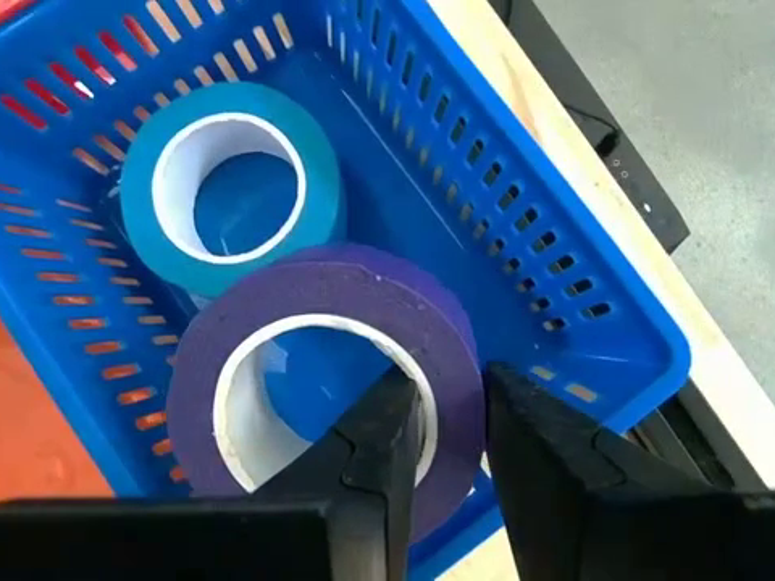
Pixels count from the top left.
Give the lateral move that would center the gripper on the lighter blue tape roll near 231,120. I need it in inches. No need to be exact.
=> For the lighter blue tape roll near 231,120: 2 in left.
how far left right up down to get on the blue basket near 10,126
I need it in inches. No need to be exact.
=> Shift 4 in left and 2 in up.
which direction should the robot hand go, and how much, to face the purple-blue tape roll near 343,283 straight on
I need it in inches. No need to be exact.
=> Move 1 in left and 1 in up.
Is the lighter blue tape roll near 231,120 beyond where the jaws end up after a 3.9 in advance along their pointing direction?
=> no
camera image wise should i go up or down to be aiming at the lighter blue tape roll near 231,120
=> It has to go up to point at the lighter blue tape roll near 231,120.
